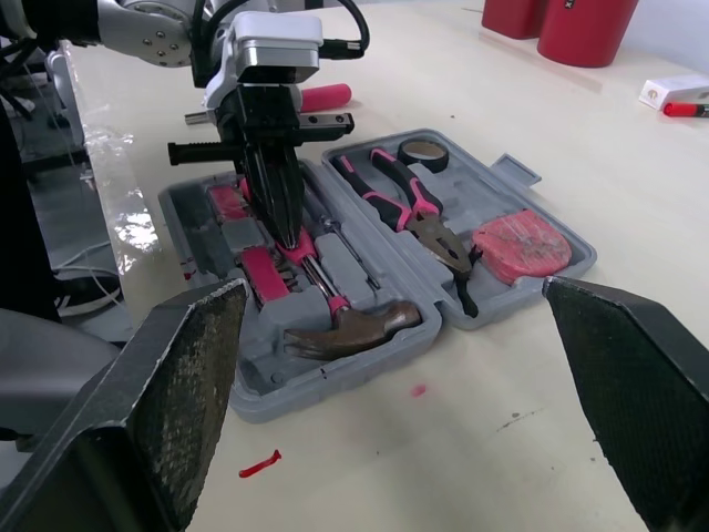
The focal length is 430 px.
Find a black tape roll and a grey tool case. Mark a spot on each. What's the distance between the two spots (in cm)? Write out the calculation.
Black tape roll: at (427, 152), depth: about 37.3 cm
Grey tool case: at (277, 382), depth: about 22.1 cm
Difference across the image: about 18.8 cm
Depth difference = 37.3 - 22.1 = 15.2 cm
Distance = sqrt(difference across the image^2 + depth difference^2) = sqrt(18.8^2 + 15.2^2) = 24.2 cm
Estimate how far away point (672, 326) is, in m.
0.07
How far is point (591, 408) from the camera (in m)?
0.08
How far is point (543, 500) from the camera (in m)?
0.20
